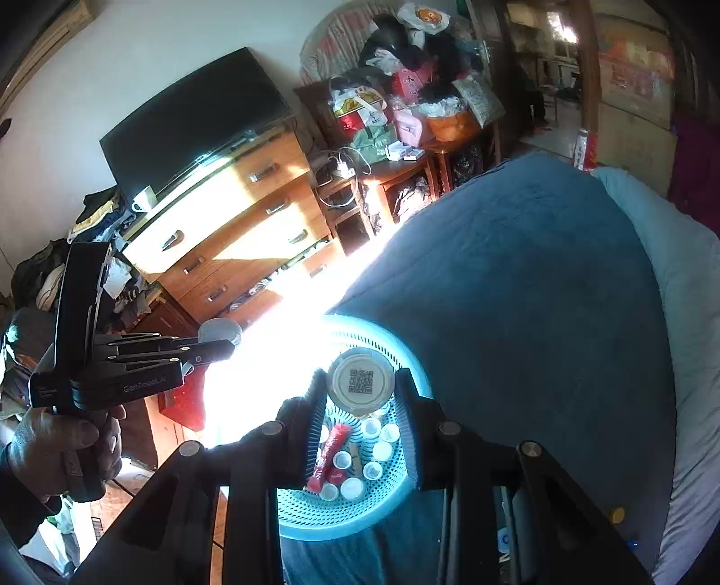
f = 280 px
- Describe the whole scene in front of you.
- You are in a cluttered, sunlit bedroom with a bed, a wooden chest of drawers with a television on top, and bags piled up near the far wall. A basket holding small white items and red packets sits by the edge of the bed. A person's hand holds another gripper device on the left.
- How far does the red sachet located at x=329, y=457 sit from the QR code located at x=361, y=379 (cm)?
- 36.3 cm
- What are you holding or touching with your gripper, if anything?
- A round, whitish object with a QR code on it
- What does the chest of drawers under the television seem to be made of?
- Wood
